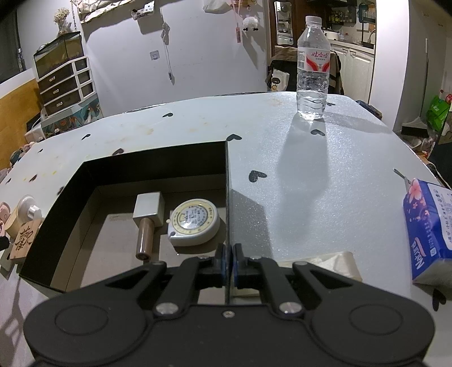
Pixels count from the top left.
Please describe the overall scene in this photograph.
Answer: A dark, open box containing a round, pale object and a light-coloured item with a metallic part stands on a light table marked with small dark shapes. A clear plastic bottle stands towards the far edge of the table, a blue package lies at the right, and various small items are at the left. A black gripper extends across the foreground, and a white wall and an opening into another area are visible behind the table.
will need to grip the round tape measure at pixel (195,223), how wide is it
Use centimetres. Digits only.
Answer: 5.4
What's the distance from my viewpoint to the object at pixel (147,217), in centimetres? Digits only.
Answer: 21.7
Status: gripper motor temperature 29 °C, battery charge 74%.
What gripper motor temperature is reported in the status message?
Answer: 29 °C.
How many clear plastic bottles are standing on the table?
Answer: One bottle.
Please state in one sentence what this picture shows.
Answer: The picture shows a dark open box holding a few small objects on a light tabletop, with a black gripper in the foreground and a room in the background.
